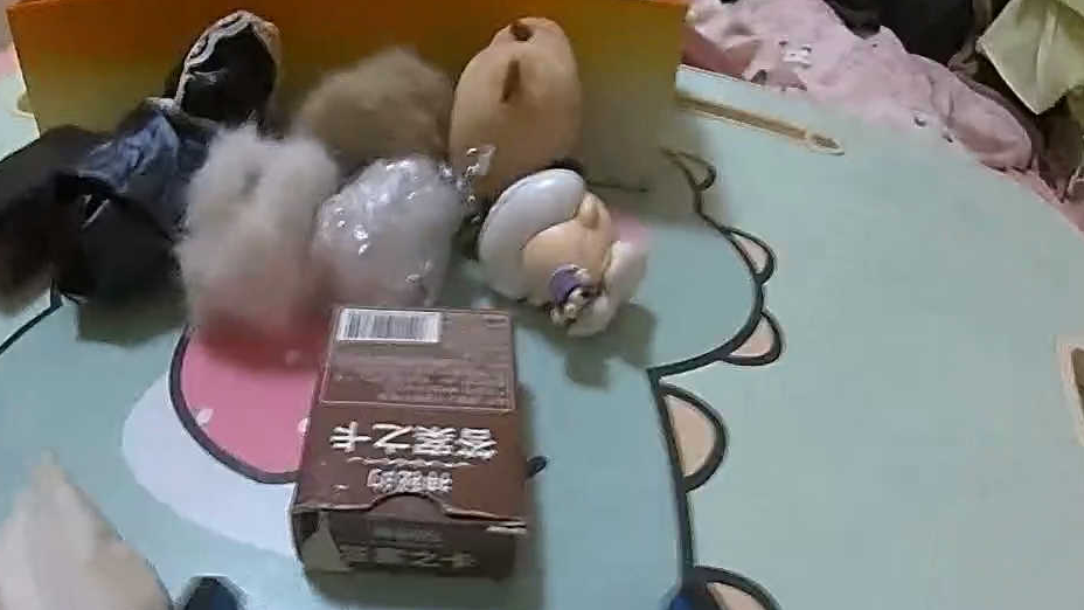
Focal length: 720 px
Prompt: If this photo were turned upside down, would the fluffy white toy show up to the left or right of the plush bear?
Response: right

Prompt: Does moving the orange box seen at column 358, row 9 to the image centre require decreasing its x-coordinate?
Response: no

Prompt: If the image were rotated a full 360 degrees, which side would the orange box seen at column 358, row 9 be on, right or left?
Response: left

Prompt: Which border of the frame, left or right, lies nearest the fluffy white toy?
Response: left

